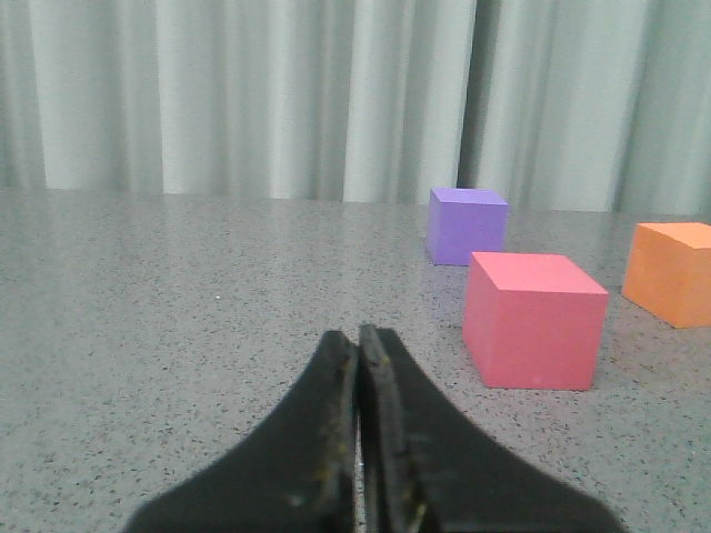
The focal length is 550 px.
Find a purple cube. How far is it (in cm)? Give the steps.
Location: (468, 217)
Edge pixels: (428, 225), (505, 228)
Span in pixels = sqrt((505 - 428)^2 + (228 - 225)^2) = 77 px
Actual span ≈ 6.8 cm
Distance from the camera = focal length * actual span / span in pixels = 550 * 6.8 / 77 = 48.6 cm
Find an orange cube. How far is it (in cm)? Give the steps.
Location: (668, 280)
Edge pixels: (666, 223), (666, 321)
Span in pixels = 321 - 223 = 98 px
Actual span ≈ 7.3 cm
Distance from the camera = focal length * actual span / span in pixels = 550 * 7.3 / 98 = 41.0 cm
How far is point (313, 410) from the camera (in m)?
0.080
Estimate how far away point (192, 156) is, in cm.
67.9
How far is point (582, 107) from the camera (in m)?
0.678
